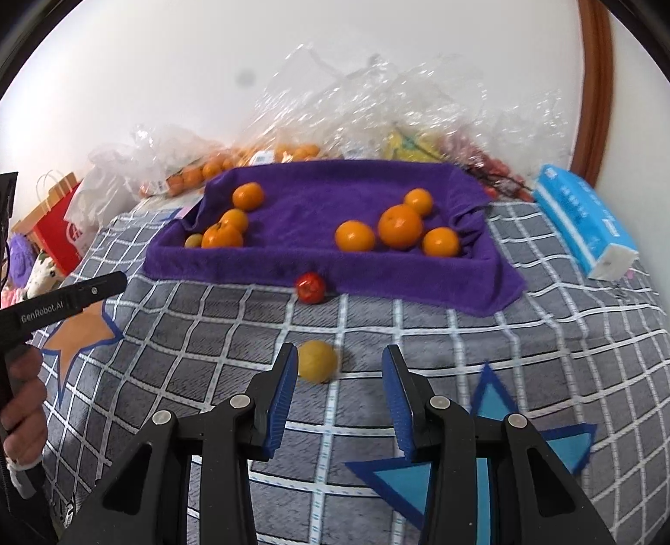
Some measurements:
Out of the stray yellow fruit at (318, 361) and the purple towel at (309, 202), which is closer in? The stray yellow fruit.
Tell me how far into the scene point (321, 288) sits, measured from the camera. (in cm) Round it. 21 centimetres.
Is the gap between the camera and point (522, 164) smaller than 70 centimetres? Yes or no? Yes.
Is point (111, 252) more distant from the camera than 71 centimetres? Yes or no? No.
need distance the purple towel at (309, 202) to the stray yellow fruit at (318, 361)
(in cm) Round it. 23 centimetres.
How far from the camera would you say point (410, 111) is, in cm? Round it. 33 centimetres.
